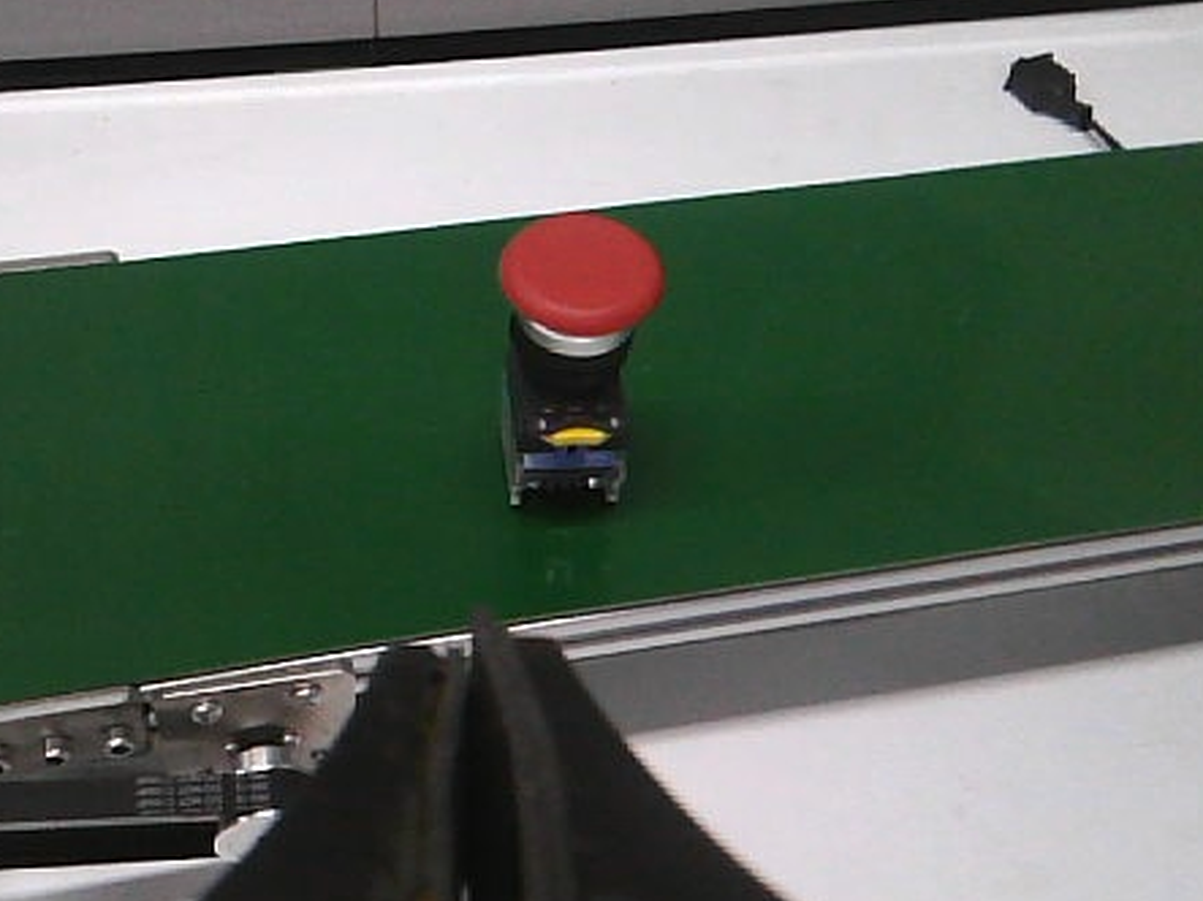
- For a two-finger grasp, how wide is the red button at pixel (582, 278)? A rough figure will do.
- 0.04 m
- Which object has the greater depth, the red button at pixel (582, 278) or the green conveyor belt at pixel (137, 470)?
- the green conveyor belt
